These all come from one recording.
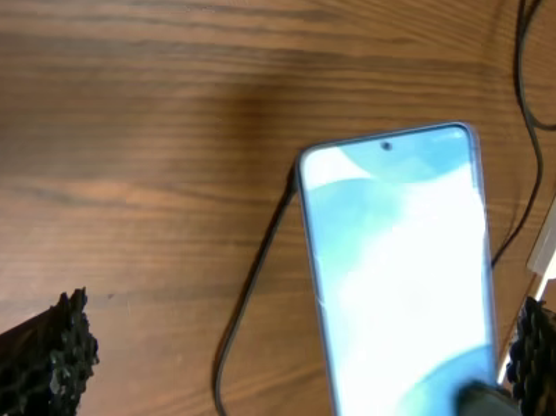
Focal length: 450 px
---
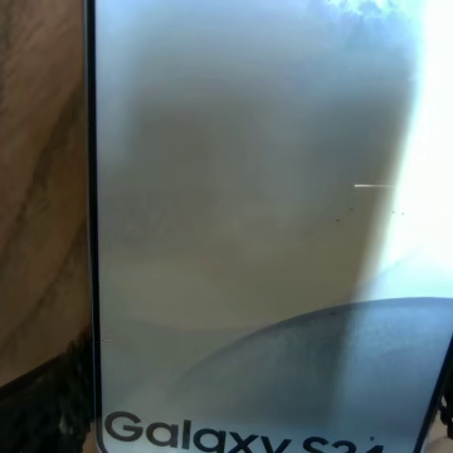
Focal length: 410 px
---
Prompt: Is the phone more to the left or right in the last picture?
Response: right

